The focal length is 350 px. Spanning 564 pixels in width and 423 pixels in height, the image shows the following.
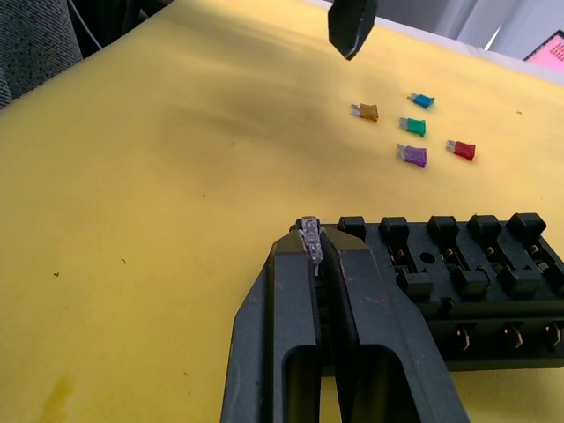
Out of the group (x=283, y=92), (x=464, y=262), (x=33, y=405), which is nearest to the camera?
(x=33, y=405)

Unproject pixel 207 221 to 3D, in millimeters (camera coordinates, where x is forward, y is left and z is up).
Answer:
(146, 32, -5)

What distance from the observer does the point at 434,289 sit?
0.108 m

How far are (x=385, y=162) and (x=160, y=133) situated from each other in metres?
0.133

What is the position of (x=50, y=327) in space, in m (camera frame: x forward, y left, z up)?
(0.101, 0.069, -0.035)

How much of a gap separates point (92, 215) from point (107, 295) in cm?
3.8

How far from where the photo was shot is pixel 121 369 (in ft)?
0.320

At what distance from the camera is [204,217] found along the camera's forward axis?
147mm

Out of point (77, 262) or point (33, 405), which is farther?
point (77, 262)

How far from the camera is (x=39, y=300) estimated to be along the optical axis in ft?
0.347

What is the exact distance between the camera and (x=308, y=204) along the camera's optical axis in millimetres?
169

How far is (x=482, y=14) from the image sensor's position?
98.4cm

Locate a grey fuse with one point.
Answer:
(311,240)

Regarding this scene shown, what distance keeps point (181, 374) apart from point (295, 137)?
0.151 metres

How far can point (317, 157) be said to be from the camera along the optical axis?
20.3 cm

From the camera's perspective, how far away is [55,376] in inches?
3.65

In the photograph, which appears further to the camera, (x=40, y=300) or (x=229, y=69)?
(x=229, y=69)

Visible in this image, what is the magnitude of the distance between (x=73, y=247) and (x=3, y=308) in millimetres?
27
